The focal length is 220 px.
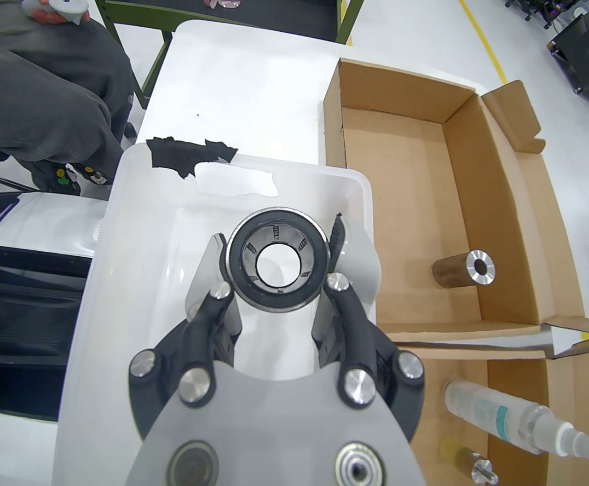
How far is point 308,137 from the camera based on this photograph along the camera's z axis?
12.04 inches

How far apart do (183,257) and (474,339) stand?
0.998 feet

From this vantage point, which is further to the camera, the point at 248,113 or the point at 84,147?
the point at 84,147

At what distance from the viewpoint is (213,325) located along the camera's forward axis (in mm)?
77

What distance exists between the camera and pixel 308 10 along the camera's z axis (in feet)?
2.249

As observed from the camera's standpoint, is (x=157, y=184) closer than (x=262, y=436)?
No

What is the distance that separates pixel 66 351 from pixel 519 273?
2.655 ft

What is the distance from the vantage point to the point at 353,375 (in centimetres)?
5.8

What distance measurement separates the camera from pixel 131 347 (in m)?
0.206

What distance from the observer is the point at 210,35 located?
336 millimetres

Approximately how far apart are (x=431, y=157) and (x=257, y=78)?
0.290 m

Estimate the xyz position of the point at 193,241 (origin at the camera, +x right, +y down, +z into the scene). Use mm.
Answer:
(-103, 8, 246)

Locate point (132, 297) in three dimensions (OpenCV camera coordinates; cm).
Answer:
(-14.6, 6.0, 20.6)

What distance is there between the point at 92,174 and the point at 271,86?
2.317 ft

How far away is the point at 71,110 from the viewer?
1.249ft

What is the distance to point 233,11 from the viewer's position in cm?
62.7

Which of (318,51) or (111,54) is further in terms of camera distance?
(111,54)
